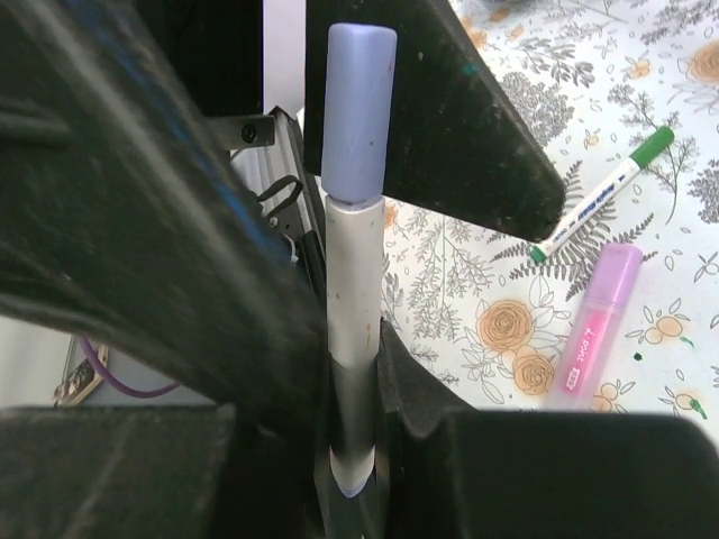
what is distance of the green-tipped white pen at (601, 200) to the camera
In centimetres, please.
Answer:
30.4 cm
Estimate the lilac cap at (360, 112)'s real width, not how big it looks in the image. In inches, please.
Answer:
0.5 in
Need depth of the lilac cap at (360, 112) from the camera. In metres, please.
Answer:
0.079 m
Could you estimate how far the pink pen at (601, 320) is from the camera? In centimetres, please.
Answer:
26.3 cm
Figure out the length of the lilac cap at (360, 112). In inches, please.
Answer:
1.2 in
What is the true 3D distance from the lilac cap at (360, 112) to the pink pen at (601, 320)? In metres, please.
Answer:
0.240 m
